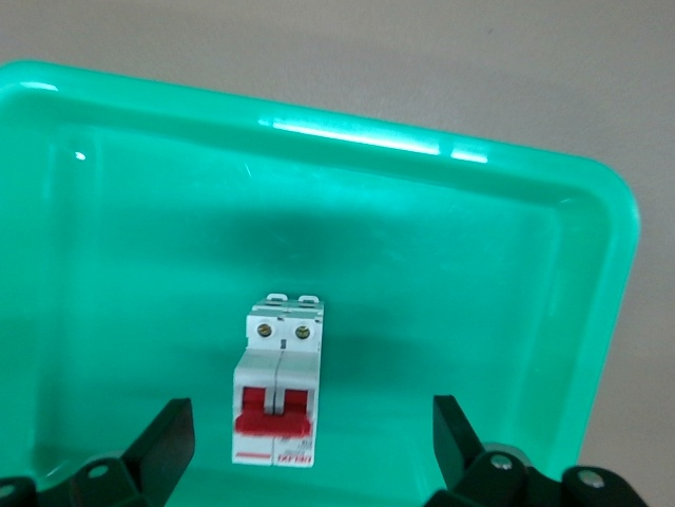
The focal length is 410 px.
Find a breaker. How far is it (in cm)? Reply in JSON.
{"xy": [275, 404], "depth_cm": 17.2}
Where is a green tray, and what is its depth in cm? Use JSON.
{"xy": [467, 261], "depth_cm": 22.9}
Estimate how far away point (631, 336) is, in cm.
23.8
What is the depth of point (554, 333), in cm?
22.6
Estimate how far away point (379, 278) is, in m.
0.231
